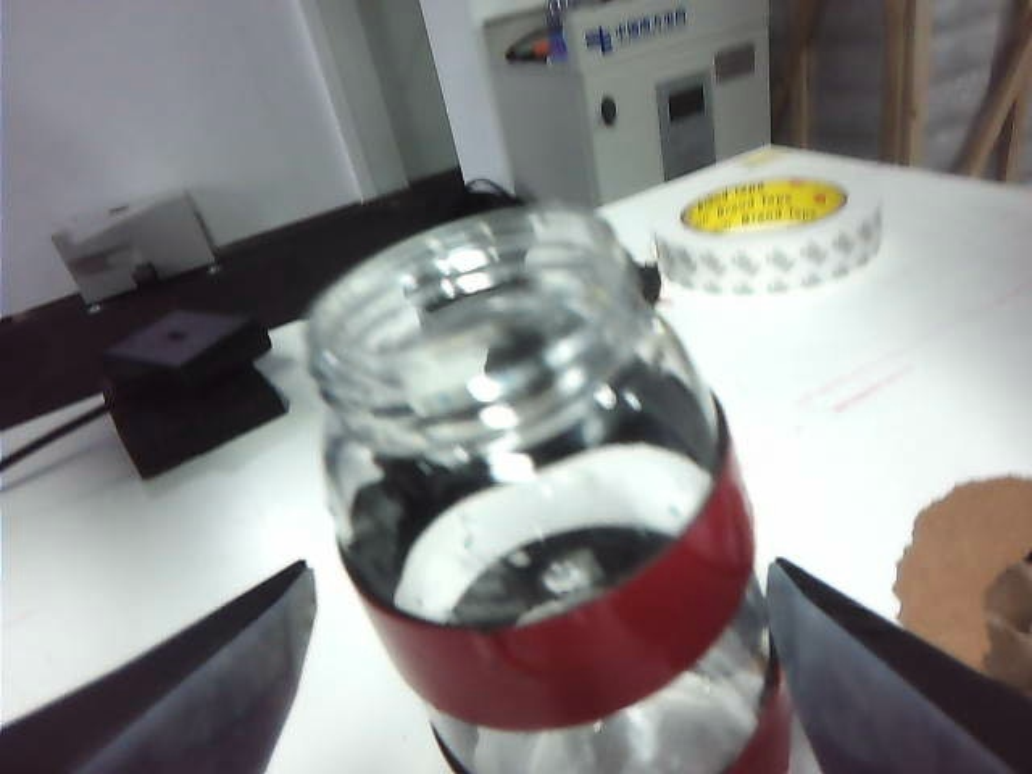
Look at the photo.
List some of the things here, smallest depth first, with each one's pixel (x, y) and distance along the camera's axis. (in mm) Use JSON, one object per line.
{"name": "brown cork coaster", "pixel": [961, 544], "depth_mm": 205}
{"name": "white tape roll", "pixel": [768, 234], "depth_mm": 353}
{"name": "white electrical box", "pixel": [645, 94], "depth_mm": 1446}
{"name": "white electrical box", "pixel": [121, 249], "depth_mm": 3019}

